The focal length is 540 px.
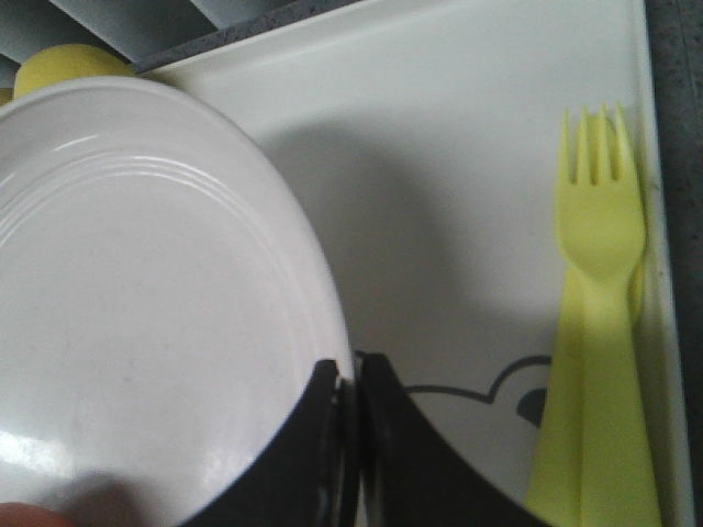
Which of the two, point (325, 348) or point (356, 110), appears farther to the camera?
point (356, 110)

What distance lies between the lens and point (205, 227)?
16.0 centimetres

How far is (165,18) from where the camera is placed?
335 mm

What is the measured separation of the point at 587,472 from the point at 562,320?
0.141ft

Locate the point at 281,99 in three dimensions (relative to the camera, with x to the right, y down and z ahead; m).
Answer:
(-0.032, -0.074, 0.264)

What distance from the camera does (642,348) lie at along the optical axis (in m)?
0.15

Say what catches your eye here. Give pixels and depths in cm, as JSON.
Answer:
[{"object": "yellow fork", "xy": [598, 328], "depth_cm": 15.4}]

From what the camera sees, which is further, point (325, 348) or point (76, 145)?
point (76, 145)

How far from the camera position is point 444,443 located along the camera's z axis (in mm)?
80

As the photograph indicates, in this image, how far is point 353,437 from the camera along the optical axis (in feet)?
0.34

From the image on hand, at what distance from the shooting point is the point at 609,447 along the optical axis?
14.3 centimetres

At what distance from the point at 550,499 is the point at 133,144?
159 mm

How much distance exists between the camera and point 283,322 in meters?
0.14

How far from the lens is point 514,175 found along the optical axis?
0.633ft

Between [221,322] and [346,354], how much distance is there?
0.06 m

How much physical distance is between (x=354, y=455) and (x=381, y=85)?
17.6 cm

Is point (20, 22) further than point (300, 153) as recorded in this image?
Yes

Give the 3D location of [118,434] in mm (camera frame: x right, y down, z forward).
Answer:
(-68, 54, 161)
